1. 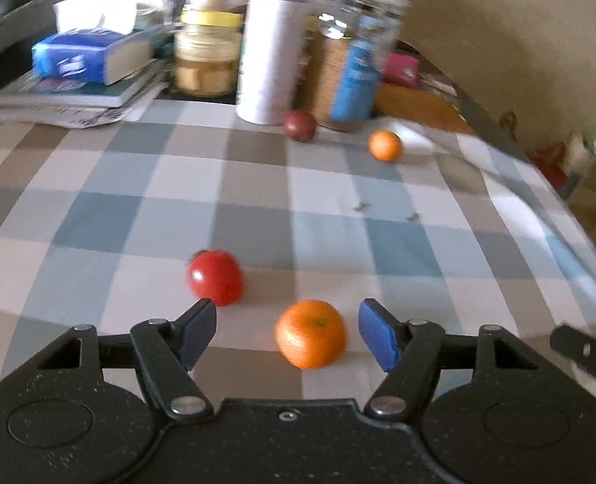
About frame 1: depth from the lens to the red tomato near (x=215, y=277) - 20 centimeters
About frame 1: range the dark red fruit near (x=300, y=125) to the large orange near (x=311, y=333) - 25 centimeters
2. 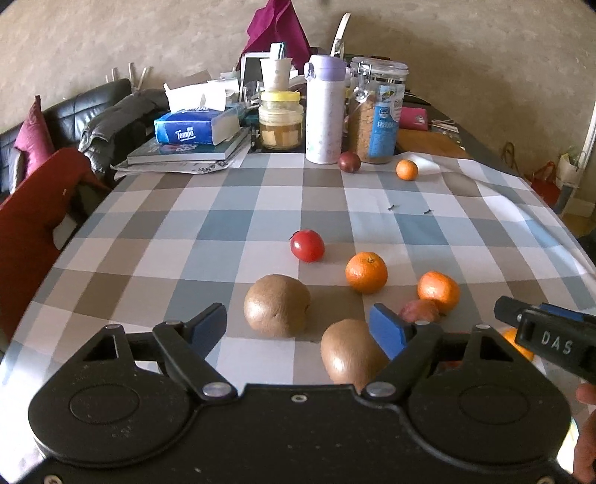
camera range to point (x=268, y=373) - 21 centimeters
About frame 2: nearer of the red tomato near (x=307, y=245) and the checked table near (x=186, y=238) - the red tomato
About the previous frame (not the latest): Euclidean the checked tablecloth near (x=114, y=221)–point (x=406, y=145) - 35 centimeters
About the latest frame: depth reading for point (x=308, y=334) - 24 centimeters
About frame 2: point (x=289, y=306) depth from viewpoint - 21 centimeters
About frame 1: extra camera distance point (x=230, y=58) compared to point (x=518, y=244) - 5 centimeters
